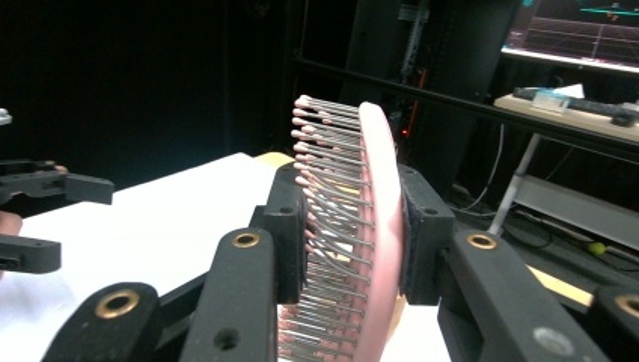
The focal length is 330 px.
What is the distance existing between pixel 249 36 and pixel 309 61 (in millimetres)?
276

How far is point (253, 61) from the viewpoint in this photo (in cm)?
146.6

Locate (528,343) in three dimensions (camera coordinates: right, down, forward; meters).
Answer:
(0.029, 0.023, 0.045)

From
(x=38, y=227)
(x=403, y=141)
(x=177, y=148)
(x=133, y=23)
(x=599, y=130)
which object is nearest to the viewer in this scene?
(x=38, y=227)

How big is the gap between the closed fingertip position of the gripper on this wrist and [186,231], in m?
0.38

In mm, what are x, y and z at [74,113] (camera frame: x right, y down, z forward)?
(-790, -216, 1051)

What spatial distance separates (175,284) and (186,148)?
1.14 meters

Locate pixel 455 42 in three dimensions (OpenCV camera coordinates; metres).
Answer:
(0.705, -0.709, 1.678)

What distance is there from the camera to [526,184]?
153.4 cm

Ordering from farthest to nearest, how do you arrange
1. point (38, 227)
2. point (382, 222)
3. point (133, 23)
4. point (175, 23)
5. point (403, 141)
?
point (403, 141) → point (175, 23) → point (133, 23) → point (38, 227) → point (382, 222)

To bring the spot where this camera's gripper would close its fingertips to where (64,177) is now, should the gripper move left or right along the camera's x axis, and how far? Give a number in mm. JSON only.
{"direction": "left", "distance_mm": 246}

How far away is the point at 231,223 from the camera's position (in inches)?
18.25

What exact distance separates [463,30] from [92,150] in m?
1.71

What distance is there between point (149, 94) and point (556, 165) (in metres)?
1.74

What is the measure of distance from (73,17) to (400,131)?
1687mm

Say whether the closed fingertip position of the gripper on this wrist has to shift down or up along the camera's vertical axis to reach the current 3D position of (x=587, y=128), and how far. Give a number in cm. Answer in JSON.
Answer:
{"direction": "up", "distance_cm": 15.8}

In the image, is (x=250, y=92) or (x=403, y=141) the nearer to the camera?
(x=250, y=92)

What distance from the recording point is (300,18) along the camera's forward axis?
56.14 inches

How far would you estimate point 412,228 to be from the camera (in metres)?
0.08

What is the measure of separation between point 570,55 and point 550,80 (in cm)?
24.4

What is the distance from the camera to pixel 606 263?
1.64m

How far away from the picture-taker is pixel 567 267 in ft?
5.18

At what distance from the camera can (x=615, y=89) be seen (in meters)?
1.34

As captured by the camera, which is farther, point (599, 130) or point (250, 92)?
point (250, 92)

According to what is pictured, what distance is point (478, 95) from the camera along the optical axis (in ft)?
4.82

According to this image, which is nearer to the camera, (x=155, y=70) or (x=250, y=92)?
(x=155, y=70)

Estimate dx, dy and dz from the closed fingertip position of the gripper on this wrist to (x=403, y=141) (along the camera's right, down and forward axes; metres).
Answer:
(0.529, -0.260, 1.983)
